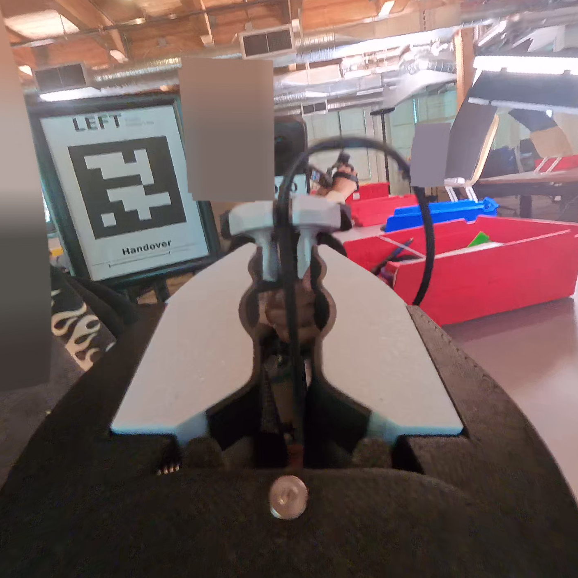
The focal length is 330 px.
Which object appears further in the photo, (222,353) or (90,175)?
(90,175)

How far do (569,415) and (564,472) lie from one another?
0.067 m

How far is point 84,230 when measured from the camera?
0.537m

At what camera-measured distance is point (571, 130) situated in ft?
9.419

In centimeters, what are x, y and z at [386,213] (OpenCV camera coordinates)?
(42.5, -33.7, 143.1)

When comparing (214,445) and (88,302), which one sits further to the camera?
(88,302)

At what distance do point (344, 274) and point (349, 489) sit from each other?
0.066 meters

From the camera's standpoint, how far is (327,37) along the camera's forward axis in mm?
4002

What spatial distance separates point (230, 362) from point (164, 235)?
55.4 cm

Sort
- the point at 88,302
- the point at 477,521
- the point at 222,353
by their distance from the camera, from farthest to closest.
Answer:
the point at 88,302 > the point at 222,353 > the point at 477,521

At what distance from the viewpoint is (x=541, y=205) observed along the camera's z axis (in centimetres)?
327.2

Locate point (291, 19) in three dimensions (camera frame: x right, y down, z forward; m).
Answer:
(0.023, -3.409, 3.963)

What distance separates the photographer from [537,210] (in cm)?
321.6

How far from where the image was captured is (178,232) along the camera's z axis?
1.917 ft

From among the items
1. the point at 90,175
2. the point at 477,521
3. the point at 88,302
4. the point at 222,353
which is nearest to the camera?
the point at 477,521

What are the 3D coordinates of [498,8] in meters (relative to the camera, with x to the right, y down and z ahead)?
(2.603, -3.508, 3.916)

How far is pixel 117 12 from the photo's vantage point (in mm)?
3797

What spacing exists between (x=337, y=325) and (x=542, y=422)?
292 mm

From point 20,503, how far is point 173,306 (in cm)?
5.0

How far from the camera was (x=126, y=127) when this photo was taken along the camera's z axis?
0.527 meters

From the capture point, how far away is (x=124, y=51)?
13.613 ft

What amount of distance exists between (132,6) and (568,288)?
5.230m
